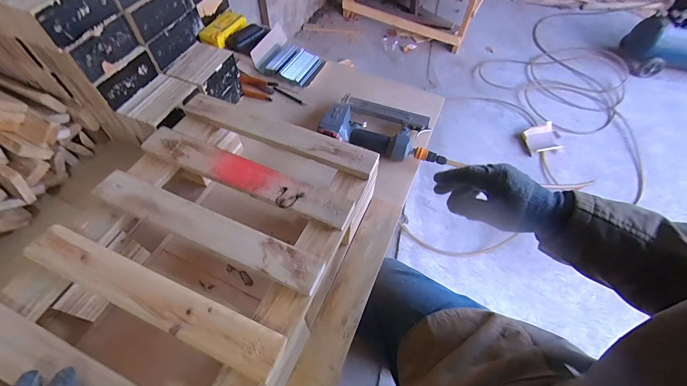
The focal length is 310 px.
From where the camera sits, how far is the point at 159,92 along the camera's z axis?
1.935ft

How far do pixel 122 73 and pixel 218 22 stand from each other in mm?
353

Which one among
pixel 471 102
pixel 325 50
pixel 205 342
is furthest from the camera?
pixel 325 50

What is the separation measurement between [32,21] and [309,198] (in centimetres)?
43.3

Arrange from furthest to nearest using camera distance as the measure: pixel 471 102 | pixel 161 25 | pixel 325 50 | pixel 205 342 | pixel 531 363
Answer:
pixel 325 50, pixel 471 102, pixel 161 25, pixel 531 363, pixel 205 342

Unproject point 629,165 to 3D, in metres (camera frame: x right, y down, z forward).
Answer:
(1.421, -0.139, 1.564)

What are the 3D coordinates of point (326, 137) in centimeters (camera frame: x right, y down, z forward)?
(-2.8, -9.2, 52.4)

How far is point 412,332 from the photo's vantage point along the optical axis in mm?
547

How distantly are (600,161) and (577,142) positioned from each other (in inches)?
5.35

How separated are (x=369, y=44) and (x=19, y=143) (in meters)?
1.584

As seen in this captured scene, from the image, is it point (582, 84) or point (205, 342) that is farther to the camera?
point (582, 84)

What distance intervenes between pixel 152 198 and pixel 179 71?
1.019ft

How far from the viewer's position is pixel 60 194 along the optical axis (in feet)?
1.959

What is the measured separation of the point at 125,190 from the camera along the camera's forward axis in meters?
0.452

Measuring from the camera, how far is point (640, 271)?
360mm

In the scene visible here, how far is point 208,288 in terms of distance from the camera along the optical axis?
511mm

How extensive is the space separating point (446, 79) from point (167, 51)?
4.776ft

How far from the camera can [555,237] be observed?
39.0cm

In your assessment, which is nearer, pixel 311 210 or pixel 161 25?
pixel 311 210

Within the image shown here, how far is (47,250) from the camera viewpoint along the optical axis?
394 mm

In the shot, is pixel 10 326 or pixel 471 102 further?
pixel 471 102

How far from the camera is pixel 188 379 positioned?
0.443 meters

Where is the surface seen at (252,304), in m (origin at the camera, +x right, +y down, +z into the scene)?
(-0.143, 0.177, 0.496)
